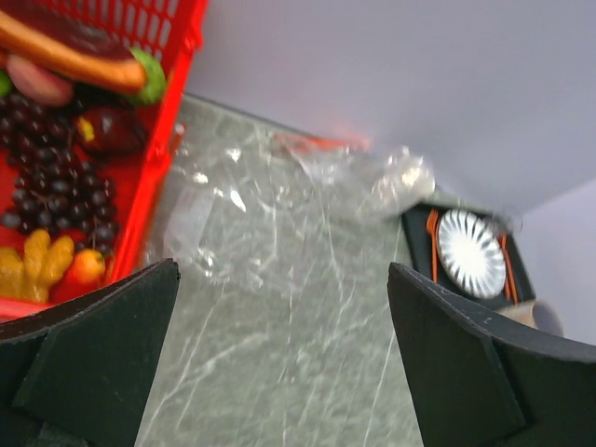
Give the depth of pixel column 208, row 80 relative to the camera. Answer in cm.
Roughly 65.1 cm.
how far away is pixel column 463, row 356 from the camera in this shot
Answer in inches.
Close to 3.2 in.
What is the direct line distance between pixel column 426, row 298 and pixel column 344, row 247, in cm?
They're about 56.4 cm apart.
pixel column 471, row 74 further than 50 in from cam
No.
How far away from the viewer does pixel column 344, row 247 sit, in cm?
Approximately 66.7 cm.
